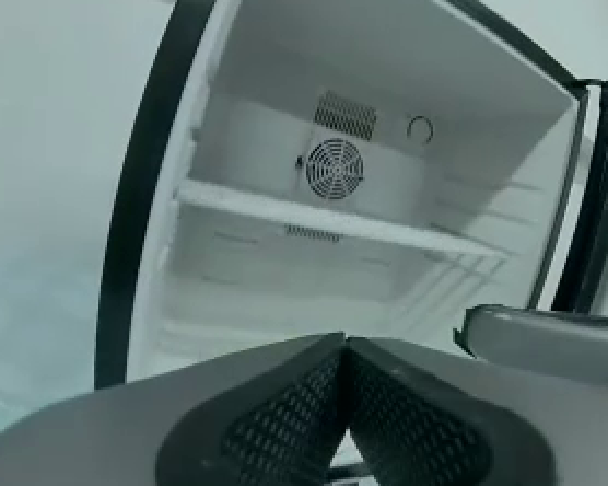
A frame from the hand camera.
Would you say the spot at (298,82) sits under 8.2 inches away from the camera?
No.
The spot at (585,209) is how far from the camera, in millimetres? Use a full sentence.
The spot at (585,209) appears at a camera distance of 263 millimetres.
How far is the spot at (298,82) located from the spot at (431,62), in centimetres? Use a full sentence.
The actual distance between the spot at (298,82) and the spot at (431,62) is close to 16.6 centimetres.
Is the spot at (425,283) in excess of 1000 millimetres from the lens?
No.
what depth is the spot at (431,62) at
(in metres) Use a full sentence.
The distance between the lens and the spot at (431,62) is 0.286 metres.
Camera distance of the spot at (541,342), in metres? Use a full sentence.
The spot at (541,342) has a depth from the camera of 0.105 metres.
